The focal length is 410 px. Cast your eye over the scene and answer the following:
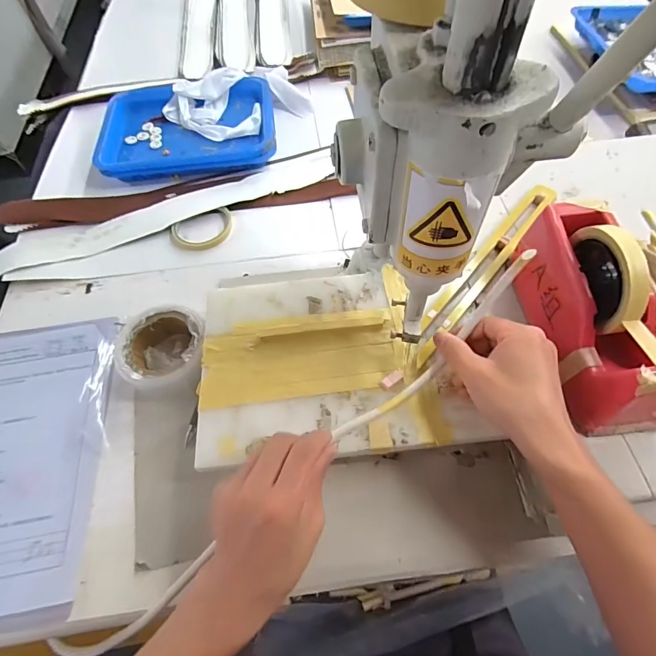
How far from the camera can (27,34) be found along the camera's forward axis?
163.8cm

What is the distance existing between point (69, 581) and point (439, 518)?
34.7 cm

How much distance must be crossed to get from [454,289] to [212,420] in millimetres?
288

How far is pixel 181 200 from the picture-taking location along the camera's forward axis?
606 mm

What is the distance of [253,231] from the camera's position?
586 mm

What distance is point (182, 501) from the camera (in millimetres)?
421

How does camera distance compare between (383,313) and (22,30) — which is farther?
(22,30)

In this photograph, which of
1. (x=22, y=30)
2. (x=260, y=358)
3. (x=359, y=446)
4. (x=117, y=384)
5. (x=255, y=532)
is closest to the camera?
(x=255, y=532)

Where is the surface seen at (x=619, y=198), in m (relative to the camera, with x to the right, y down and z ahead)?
(0.376, -0.168, 0.524)

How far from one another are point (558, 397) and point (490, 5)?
10.75 inches

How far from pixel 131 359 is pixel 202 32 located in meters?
0.73

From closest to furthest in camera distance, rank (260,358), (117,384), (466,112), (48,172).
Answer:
(466,112) < (260,358) < (117,384) < (48,172)

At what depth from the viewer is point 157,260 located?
1.838 feet

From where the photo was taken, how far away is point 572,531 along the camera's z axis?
32.2cm

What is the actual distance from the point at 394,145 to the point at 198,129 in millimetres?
560

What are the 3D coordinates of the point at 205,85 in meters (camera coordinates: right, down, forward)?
(-0.214, -0.421, 0.687)

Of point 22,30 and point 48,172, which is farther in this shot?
point 22,30

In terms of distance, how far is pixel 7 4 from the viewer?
1542 mm

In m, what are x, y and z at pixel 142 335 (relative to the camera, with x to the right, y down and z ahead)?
(-0.213, 0.008, 0.470)

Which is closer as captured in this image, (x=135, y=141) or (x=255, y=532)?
(x=255, y=532)

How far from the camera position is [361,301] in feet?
1.50

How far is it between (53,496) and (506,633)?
1.817ft

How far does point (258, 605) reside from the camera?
296 millimetres
